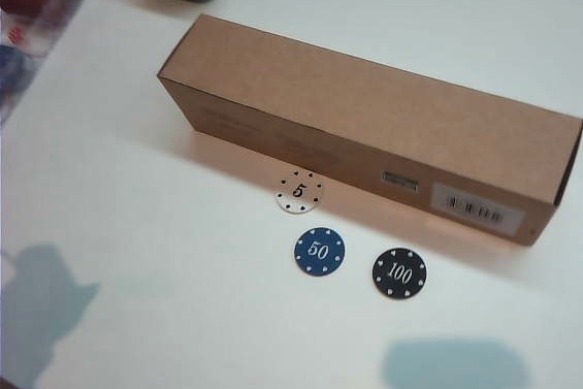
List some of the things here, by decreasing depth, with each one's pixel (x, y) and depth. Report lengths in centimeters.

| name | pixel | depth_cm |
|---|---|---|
| white poker chip | [299, 191] | 37.2 |
| blue poker chip | [318, 252] | 35.2 |
| black poker chip | [399, 272] | 33.8 |
| brown cardboard box | [499, 166] | 28.4 |

